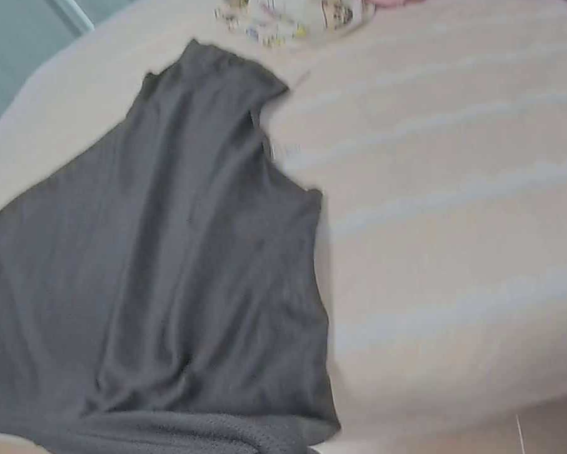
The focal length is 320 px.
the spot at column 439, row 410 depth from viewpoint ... 8 inches
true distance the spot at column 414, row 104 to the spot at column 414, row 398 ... 10 inches
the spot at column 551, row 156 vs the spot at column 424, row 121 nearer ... the spot at column 551, row 156
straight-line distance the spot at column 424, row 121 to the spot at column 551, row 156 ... 4 inches
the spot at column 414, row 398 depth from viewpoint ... 7 inches
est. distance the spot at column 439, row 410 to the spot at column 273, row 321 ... 5 inches
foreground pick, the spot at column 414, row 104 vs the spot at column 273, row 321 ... the spot at column 273, row 321
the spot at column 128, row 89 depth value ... 21 inches
